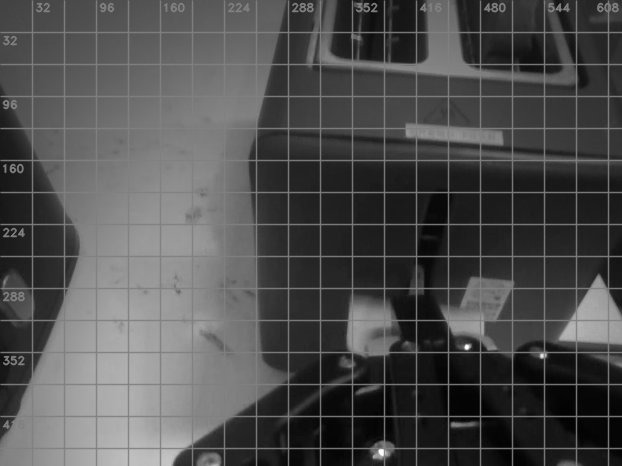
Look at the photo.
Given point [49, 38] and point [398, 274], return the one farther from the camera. Probably point [49, 38].
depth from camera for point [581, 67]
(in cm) Estimated at 21.5 cm.
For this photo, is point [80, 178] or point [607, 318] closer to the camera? Point [607, 318], it seems.
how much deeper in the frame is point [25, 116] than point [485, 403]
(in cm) Point [25, 116] sits 31.6 cm further back.
